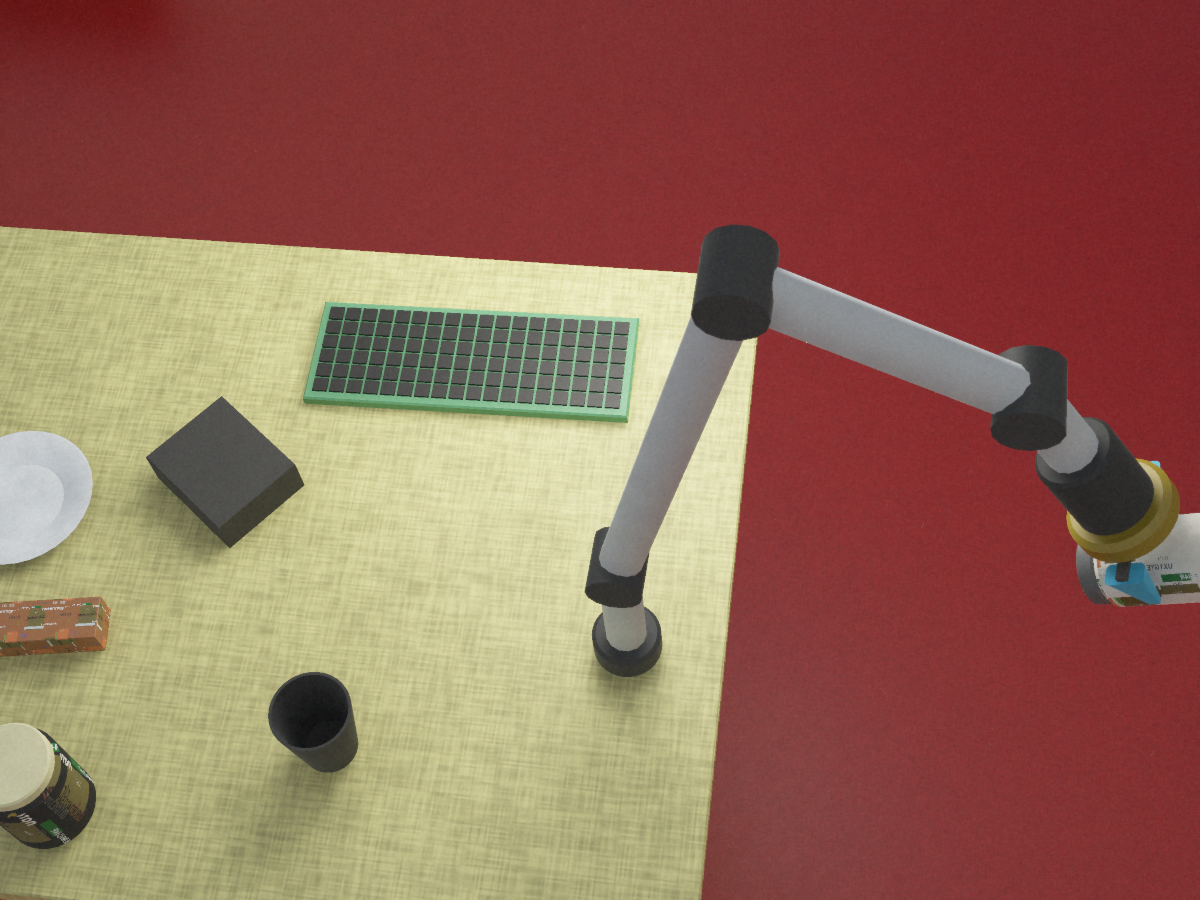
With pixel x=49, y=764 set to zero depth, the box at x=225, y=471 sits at 0.23 meters.
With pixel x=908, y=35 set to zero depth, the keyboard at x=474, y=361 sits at -1.29 meters.
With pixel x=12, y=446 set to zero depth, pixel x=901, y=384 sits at 0.92 meters.
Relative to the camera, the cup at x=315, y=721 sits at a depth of 1.62 meters.
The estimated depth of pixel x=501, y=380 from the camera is 1.80 meters.
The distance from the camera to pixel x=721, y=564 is 1.69 meters.
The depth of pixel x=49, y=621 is 1.66 meters.
